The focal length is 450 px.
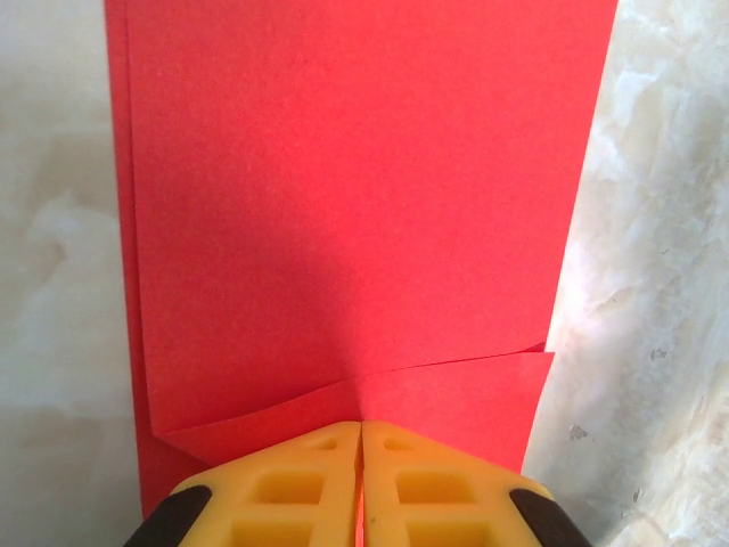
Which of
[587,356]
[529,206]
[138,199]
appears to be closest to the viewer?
[138,199]

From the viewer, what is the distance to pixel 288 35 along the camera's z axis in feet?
0.221

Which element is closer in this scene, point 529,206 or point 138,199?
point 138,199

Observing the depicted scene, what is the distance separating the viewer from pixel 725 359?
0.730ft

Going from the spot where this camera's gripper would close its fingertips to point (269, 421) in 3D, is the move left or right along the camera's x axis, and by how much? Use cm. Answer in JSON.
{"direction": "left", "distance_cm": 1.7}

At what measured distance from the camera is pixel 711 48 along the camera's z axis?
0.464 feet

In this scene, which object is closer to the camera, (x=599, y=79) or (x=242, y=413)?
(x=242, y=413)

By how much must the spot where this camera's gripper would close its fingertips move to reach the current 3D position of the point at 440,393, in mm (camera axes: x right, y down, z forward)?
(19, -7, 12)

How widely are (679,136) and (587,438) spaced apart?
4.14 inches

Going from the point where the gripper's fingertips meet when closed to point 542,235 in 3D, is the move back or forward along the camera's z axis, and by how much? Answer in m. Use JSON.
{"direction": "forward", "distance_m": 0.020}

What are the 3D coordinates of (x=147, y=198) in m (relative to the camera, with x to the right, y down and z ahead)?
(-0.029, -0.011, 0.062)

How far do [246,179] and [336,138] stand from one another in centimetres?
1.7

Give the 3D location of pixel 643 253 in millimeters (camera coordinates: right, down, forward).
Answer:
(95, -8, 147)

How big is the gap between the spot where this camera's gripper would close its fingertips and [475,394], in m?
0.035

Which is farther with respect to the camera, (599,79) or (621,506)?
(621,506)

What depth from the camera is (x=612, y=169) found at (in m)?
0.125

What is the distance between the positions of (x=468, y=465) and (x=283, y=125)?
61 mm

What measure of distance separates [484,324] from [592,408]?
75 mm

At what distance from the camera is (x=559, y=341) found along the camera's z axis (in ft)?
0.429

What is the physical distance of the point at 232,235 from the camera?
0.070 m

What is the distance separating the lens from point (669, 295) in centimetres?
16.7

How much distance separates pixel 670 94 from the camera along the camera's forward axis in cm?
13.4

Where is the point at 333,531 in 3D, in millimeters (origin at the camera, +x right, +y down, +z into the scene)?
(-3, 31, 54)

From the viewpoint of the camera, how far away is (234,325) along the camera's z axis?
0.073m

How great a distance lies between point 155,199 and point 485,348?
0.082 meters

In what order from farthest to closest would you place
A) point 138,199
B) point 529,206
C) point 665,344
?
point 665,344 → point 529,206 → point 138,199

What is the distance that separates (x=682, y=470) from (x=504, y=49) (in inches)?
9.43
